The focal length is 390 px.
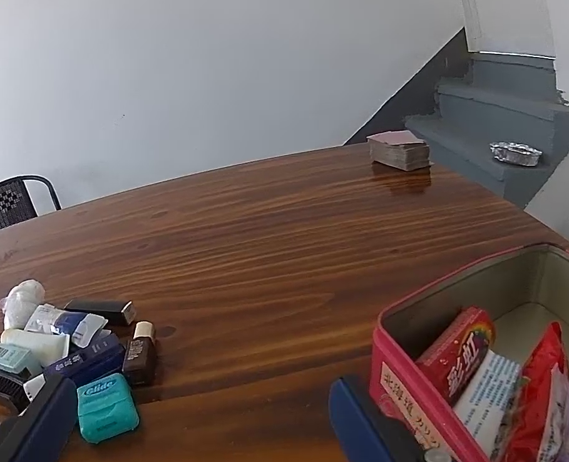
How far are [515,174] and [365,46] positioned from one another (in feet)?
3.401

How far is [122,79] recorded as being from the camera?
67.82 inches

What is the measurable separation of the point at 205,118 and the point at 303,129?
494 mm

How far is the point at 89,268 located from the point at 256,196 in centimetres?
27.1

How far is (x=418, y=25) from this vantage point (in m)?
1.741

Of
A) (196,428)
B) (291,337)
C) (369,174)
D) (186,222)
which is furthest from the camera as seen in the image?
(369,174)

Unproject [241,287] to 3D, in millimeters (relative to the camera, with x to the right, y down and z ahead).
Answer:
(-41, 53, 360)

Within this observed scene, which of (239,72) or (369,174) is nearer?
(369,174)

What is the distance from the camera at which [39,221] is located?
27.72 inches

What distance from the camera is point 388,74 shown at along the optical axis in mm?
1838

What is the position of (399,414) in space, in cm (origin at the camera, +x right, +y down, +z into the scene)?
(6.5, 9.3, 18.2)

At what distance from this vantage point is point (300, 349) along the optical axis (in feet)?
0.893

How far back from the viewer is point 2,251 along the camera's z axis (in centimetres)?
58.2

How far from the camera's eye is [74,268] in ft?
1.495

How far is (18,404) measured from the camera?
0.222 meters

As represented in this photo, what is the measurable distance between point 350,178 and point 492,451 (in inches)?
19.64

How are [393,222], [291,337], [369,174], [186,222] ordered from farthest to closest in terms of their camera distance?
[369,174] → [186,222] → [393,222] → [291,337]

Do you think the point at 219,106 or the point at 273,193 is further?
the point at 219,106

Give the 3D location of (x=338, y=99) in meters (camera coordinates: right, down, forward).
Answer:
(0.296, -0.663, 1.875)

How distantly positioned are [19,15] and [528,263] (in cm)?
232.6

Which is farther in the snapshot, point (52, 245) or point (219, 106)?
point (219, 106)

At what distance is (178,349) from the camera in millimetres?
286

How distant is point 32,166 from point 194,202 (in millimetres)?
1775
